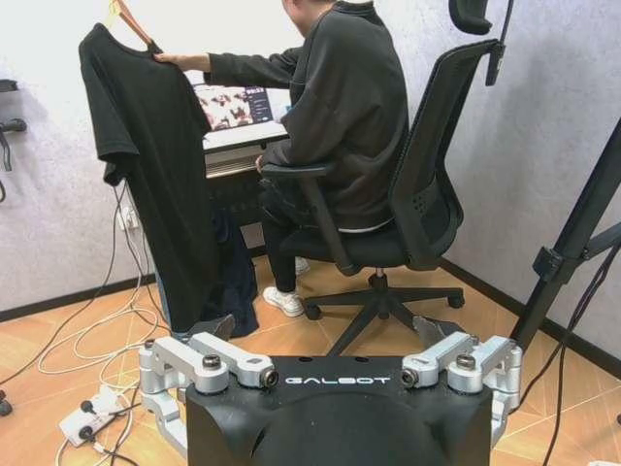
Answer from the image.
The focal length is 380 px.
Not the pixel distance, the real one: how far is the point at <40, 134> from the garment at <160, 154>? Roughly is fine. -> 137 centimetres
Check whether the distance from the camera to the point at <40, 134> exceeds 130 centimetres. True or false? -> true
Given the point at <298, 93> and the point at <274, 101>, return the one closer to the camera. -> the point at <298, 93>
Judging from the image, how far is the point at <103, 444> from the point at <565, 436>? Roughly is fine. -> 132 centimetres
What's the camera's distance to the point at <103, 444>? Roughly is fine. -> 115 centimetres
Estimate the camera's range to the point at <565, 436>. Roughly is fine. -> 98 centimetres
